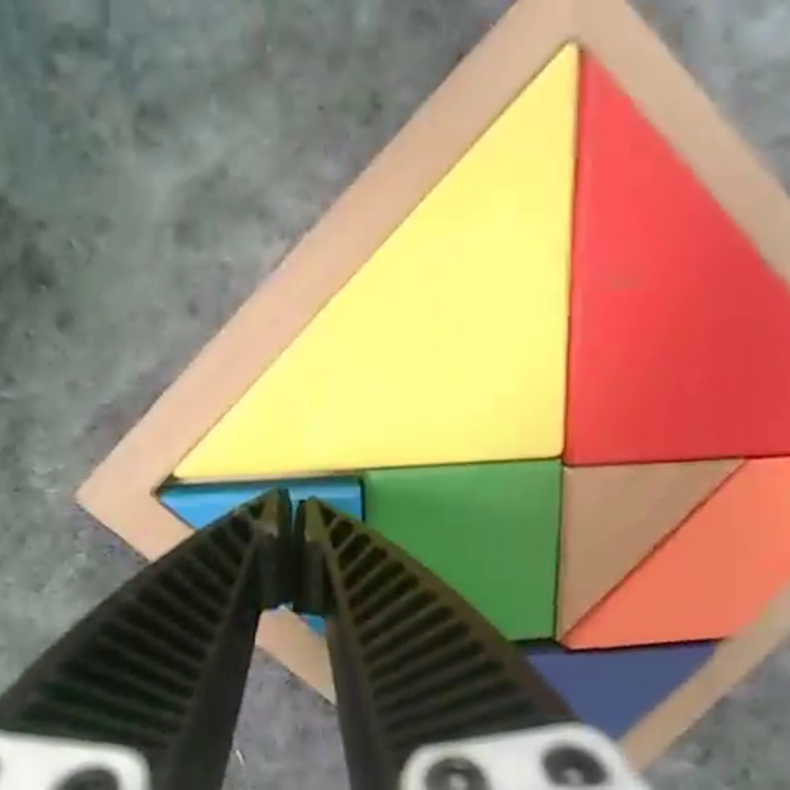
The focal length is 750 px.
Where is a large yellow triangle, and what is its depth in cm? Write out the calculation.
Pixel: (430, 362)
Endpoints: (373, 258), (562, 432)
Size in the image = sqrt((562 - 373)**2 + (432 - 258)**2) = 257 px
Actual size ~ 4.6 cm
Depth = focal length * actual size / size in the image = 750 * 4.6 / 257 = 13.4 cm
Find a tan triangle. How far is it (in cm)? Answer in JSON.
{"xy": [621, 509], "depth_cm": 13.8}
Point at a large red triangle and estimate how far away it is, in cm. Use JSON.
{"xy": [698, 361], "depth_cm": 13.4}
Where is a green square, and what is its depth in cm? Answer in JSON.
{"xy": [478, 522], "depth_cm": 13.7}
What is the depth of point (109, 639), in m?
0.091
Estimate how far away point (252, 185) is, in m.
0.130
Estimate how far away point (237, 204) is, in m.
0.130
